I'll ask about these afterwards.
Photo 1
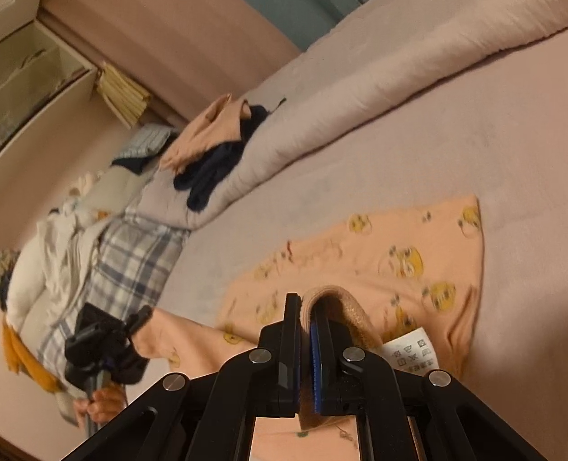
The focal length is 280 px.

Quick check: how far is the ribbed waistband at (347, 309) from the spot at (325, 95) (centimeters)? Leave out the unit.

37.5

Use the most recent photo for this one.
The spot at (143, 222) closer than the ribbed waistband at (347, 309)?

no

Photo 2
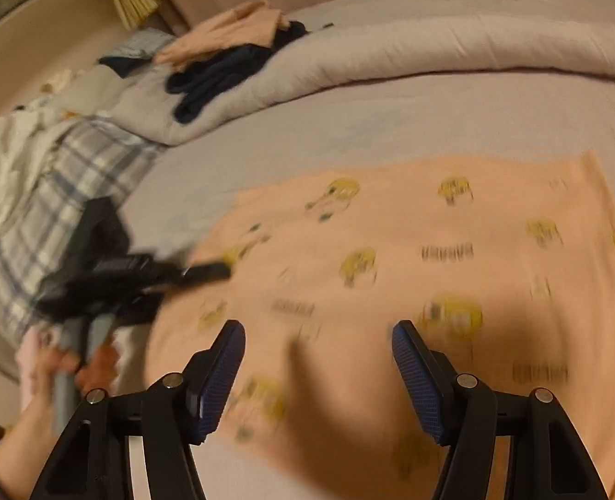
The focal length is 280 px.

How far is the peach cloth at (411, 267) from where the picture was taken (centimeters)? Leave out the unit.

14.8

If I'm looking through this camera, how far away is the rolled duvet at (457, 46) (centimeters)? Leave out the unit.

24.6

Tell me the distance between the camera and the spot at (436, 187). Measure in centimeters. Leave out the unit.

18.0

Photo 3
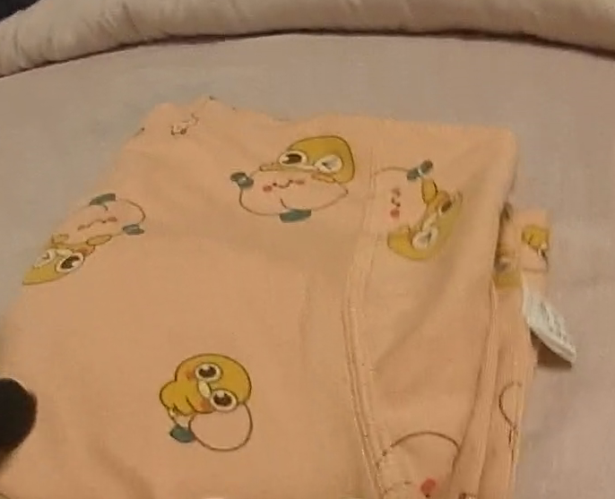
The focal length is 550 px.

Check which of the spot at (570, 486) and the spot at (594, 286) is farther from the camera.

spot at (594, 286)

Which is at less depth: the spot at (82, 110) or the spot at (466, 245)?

spot at (466, 245)

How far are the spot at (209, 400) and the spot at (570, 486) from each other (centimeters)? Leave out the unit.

10.0

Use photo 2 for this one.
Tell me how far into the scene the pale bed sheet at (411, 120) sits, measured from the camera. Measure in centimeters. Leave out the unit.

25.3

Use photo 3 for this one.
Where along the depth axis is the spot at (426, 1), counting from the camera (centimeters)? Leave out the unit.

36.8

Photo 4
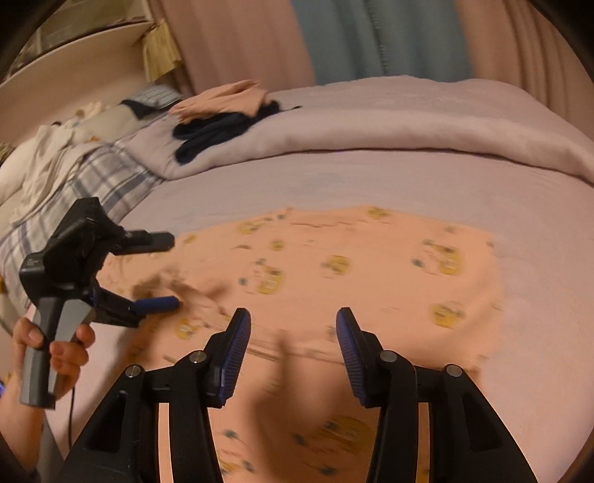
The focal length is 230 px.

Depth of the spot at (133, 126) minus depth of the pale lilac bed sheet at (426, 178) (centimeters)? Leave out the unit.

39.3

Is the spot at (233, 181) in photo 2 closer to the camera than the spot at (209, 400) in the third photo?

no

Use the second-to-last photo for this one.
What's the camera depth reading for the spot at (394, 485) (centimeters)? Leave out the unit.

12.0

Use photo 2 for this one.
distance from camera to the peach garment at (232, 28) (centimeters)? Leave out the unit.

37.7

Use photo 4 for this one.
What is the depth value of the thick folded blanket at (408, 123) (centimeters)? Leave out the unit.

30.4

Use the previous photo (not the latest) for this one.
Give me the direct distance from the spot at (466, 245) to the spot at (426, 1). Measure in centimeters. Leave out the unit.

27.9

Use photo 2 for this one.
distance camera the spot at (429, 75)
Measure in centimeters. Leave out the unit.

29.5

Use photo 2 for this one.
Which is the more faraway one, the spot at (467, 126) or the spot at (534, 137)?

spot at (467, 126)

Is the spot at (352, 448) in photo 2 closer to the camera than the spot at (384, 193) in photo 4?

yes

